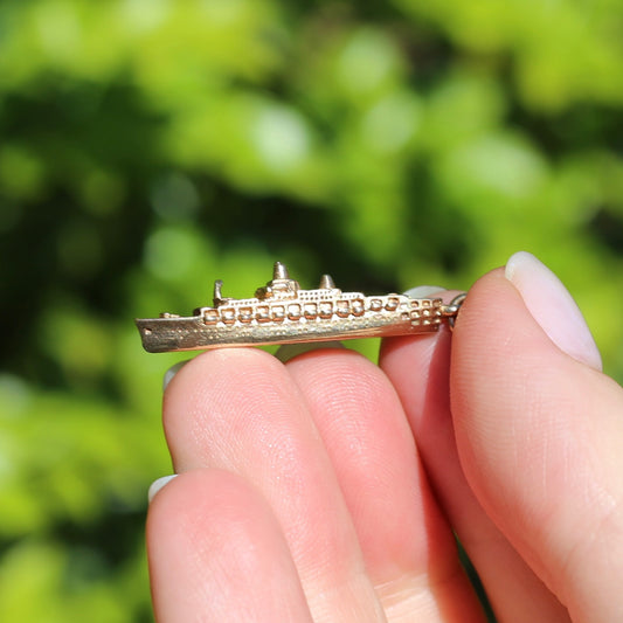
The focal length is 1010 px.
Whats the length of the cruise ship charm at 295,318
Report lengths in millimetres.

36

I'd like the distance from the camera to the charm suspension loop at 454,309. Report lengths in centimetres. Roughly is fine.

12

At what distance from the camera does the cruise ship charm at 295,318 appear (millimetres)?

114

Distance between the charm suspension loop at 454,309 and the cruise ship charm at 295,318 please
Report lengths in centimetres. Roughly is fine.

2

